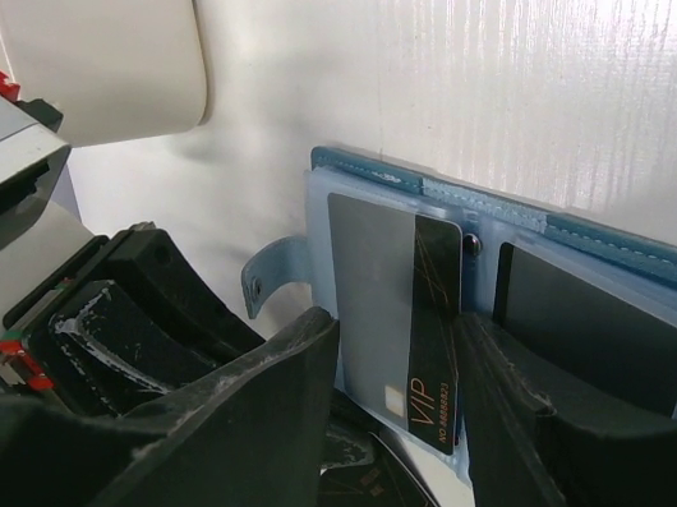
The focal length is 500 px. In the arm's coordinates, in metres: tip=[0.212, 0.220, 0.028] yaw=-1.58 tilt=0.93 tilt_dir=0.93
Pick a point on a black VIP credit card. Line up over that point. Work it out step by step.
Black VIP credit card: at (434, 337)
Spot straight below the gripper: (417, 310)
Gap right in the image ≈ 0.006 m
Gap up in the image ≈ -0.008 m
Image right, in the arm's axes = (cos(yaw), sin(yaw)) = (cos(-1.58), sin(-1.58)) = (-0.009, -1.000)
Image up, in the arm's axes = (-sin(yaw), cos(yaw)) = (1.000, -0.009)
Move = gap right × image right + gap up × image up = 0.006 × (-0.009, -1.000) + (-0.008) × (1.000, -0.009) = (-0.008, -0.006) m
New position = tip + move = (0.212, 0.220) + (-0.008, -0.006) = (0.204, 0.214) m
Distance to move = √((-0.008)² + (-0.006)²) = 0.010 m
Lined up already (within 0.02 m)? 0.010 < 0.02, so yes
